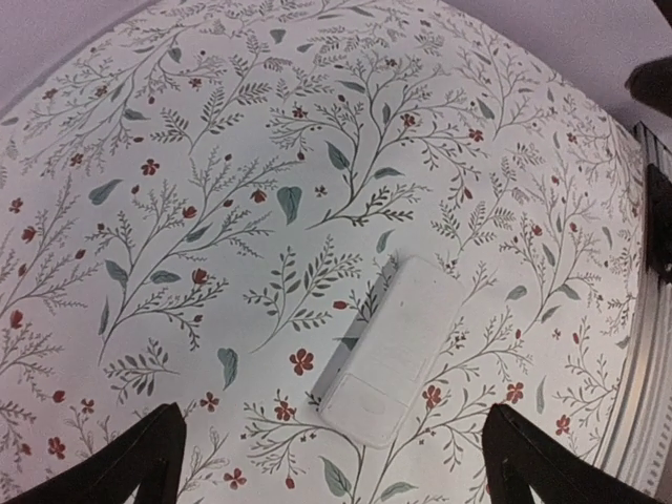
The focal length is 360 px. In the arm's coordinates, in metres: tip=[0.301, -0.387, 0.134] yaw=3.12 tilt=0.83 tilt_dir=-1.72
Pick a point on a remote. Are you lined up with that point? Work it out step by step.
Remote: at (368, 403)
Where the gripper would land if lowered straight down: (305, 405)
Error right in the picture ≈ 0.040 m
Error up in the picture ≈ 0.001 m
Picture right, in the arm's axes = (cos(yaw), sin(yaw)) = (cos(3.12), sin(3.12)) = (-1.000, 0.022)
Picture up, in the arm's axes = (-sin(yaw), cos(yaw)) = (-0.022, -1.000)
Move = error right × picture right + error up × picture up = 0.040 × (-1.000, 0.022) + 0.001 × (-0.022, -1.000) = (-0.040, 0.000) m
Goal = tip + move = (0.301, -0.387) + (-0.040, 0.000) = (0.261, -0.387) m
Length of the move = √((-0.040)² + 0.000²) = 0.040 m
Lined up (within 0.02 m)? 0.040 ≥ 0.02, so no
